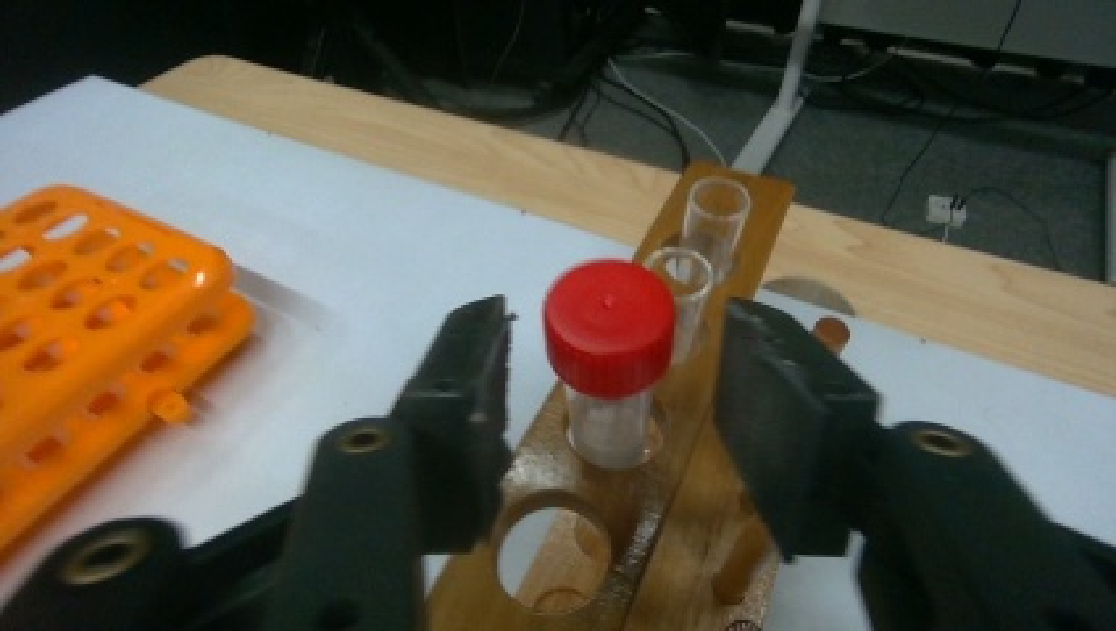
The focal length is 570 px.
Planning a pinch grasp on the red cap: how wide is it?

About 19 millimeters across.

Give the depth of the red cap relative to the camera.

It's about 89 millimeters away.

